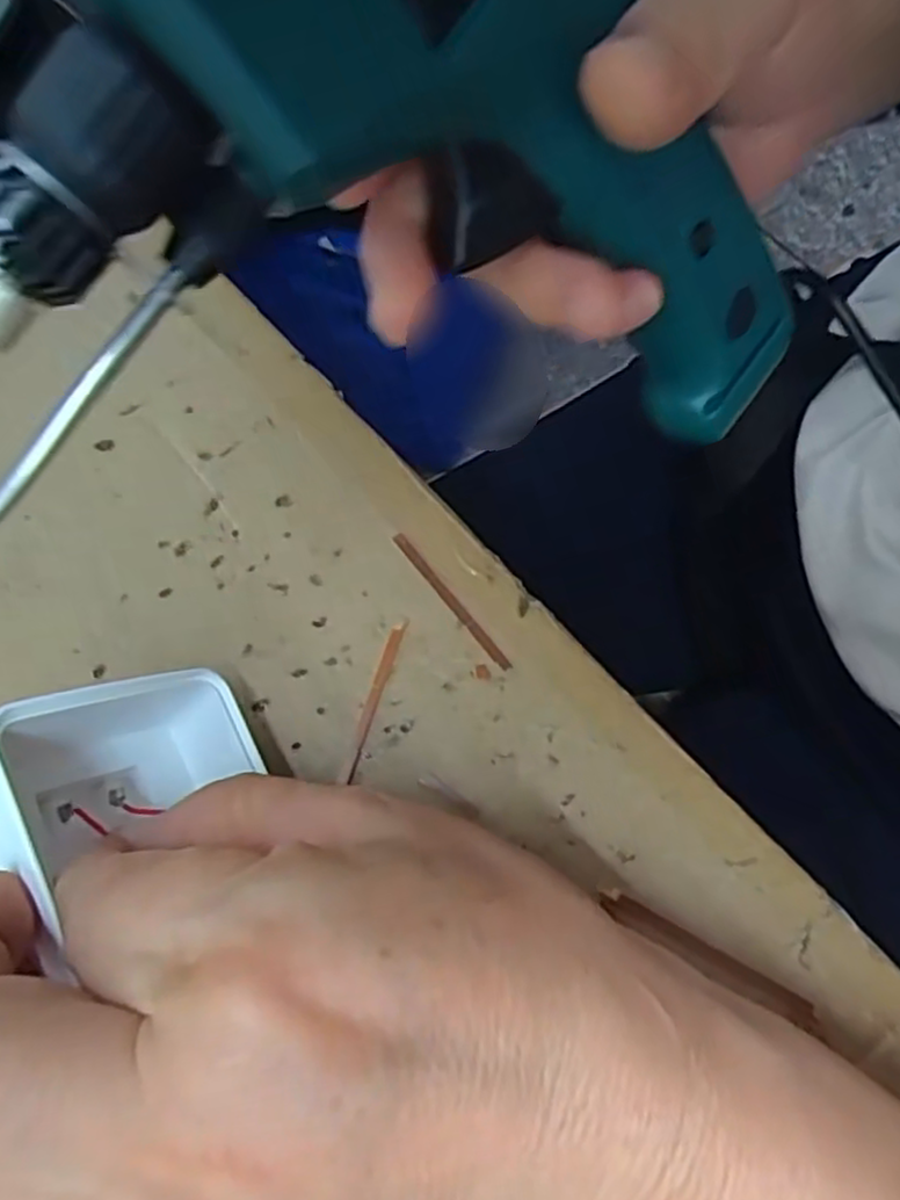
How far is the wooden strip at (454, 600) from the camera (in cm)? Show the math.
Edge pixels: (396, 535), (509, 670)
Physical span ≈ 4.6 cm
Span in the image = √((509 − 396)² + (670 − 535)²) = 176 px
Focal length ≈ 810 px
Depth = focal length × physical span / span in the image = 810 × 4.6 / 176 = 21.2 cm
